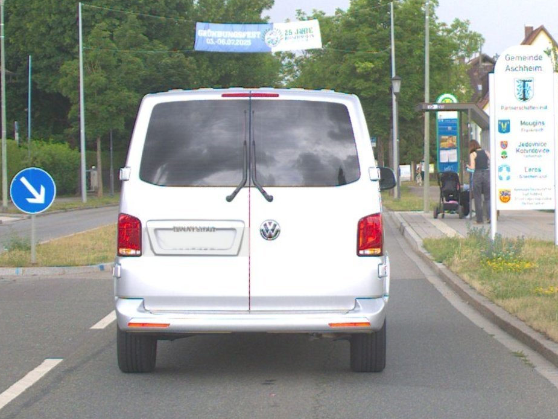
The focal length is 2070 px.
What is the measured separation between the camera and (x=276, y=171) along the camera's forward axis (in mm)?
13405

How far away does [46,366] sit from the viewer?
14.7 metres

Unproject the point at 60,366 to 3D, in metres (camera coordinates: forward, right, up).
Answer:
(14.86, -1.56, -1.12)

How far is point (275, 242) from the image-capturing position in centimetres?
1333

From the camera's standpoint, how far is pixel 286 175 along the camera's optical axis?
1329 centimetres

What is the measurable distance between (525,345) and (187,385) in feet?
13.2

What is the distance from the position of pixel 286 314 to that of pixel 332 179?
92cm

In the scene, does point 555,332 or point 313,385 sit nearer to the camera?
point 313,385

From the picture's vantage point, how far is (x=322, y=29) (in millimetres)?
72382

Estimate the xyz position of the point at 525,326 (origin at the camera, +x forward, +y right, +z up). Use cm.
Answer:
(1751, 209, -98)

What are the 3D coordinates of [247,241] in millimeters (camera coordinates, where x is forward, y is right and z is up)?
(13254, -201, -204)

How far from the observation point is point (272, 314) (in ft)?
43.7

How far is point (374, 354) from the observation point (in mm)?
13409

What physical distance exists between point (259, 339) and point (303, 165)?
1.15 m

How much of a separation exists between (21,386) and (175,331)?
1.10 m

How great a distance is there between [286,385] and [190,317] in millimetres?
819

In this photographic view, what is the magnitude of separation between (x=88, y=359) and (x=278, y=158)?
2.83 meters

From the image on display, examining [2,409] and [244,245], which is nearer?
[2,409]

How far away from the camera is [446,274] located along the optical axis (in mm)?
26309

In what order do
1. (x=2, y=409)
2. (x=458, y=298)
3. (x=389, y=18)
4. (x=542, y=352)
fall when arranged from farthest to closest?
(x=389, y=18), (x=458, y=298), (x=542, y=352), (x=2, y=409)

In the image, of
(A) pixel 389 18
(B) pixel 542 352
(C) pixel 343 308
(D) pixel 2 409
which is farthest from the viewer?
(A) pixel 389 18

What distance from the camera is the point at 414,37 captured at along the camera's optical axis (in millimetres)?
76126

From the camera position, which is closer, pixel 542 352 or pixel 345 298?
pixel 345 298
